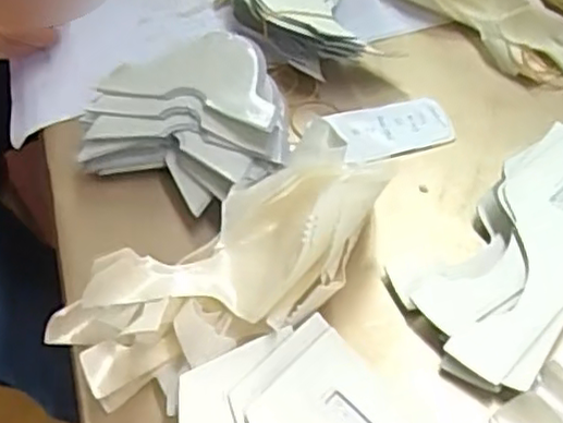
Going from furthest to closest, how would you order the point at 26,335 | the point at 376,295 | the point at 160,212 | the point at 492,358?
the point at 26,335 > the point at 160,212 > the point at 376,295 > the point at 492,358

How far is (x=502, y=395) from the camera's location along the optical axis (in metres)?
0.38

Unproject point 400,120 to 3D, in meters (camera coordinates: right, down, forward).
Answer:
(0.084, -0.065, 0.517)

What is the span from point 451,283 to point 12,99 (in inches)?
15.48

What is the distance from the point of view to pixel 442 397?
0.39 metres

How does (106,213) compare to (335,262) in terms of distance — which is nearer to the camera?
(335,262)

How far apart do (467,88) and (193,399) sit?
30.3 cm

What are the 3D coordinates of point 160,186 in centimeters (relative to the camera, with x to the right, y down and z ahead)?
(-8.3, -1.7, 50.9)

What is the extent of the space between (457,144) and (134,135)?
0.734ft

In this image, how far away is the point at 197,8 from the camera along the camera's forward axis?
2.030 ft

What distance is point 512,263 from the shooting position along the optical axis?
1.377ft

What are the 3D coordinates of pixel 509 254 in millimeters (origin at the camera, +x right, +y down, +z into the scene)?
(133, 25, 422)

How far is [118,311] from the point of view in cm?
39.9

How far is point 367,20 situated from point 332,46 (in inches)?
3.37

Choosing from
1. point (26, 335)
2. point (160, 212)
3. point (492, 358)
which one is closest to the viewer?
point (492, 358)

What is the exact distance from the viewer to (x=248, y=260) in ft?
1.36

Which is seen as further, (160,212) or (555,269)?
(160,212)

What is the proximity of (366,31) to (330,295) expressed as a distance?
267 millimetres

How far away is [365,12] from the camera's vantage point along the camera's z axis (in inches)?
23.64

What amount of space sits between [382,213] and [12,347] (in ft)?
1.36

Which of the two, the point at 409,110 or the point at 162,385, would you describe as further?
the point at 409,110

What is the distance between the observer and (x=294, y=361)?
0.40 meters

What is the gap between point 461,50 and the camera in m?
0.56
